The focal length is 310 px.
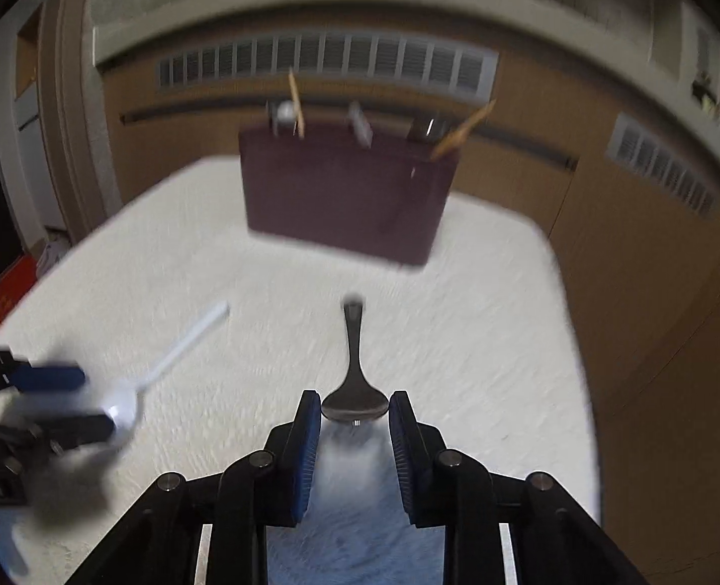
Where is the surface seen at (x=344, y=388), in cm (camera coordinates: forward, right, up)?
(15.7, -0.8, -5.0)

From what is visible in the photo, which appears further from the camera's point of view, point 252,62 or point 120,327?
point 252,62

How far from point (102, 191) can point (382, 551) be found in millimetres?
844

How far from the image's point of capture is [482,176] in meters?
0.401

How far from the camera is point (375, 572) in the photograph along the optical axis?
0.093m

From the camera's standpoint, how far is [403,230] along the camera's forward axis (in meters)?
0.243

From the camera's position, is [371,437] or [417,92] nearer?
[371,437]

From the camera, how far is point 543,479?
0.199ft

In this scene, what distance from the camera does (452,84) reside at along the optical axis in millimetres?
333

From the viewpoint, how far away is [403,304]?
0.747ft

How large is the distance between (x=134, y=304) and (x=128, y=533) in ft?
0.679

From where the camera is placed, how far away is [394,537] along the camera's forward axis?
10.7 centimetres

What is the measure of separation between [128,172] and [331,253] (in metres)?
0.641

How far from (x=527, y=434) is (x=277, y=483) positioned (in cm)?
15.4

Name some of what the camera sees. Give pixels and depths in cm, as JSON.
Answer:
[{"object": "dark metal spoon", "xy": [354, 365], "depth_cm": 17.7}]

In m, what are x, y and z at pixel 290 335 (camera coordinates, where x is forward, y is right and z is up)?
(0.194, -0.044, -0.027)

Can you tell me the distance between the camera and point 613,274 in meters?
0.409

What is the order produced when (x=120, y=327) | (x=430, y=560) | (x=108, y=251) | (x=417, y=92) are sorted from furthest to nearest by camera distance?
(x=417, y=92) > (x=108, y=251) > (x=120, y=327) > (x=430, y=560)
